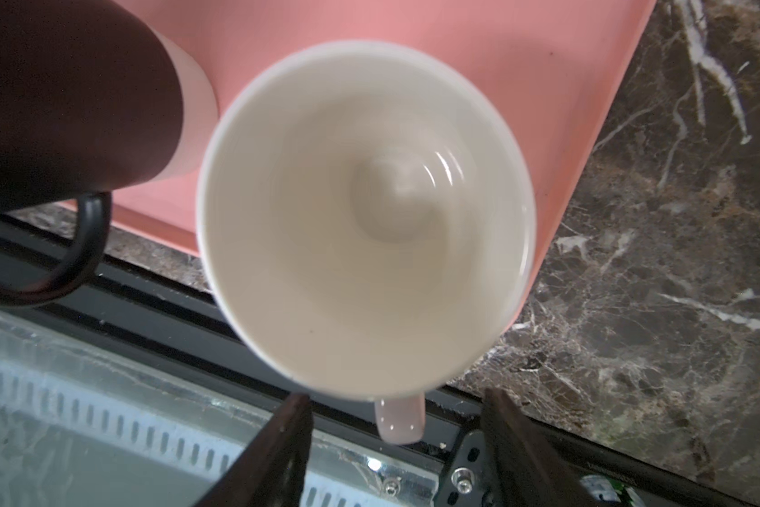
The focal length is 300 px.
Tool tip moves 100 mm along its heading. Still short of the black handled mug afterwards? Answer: no
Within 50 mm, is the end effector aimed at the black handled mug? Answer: no
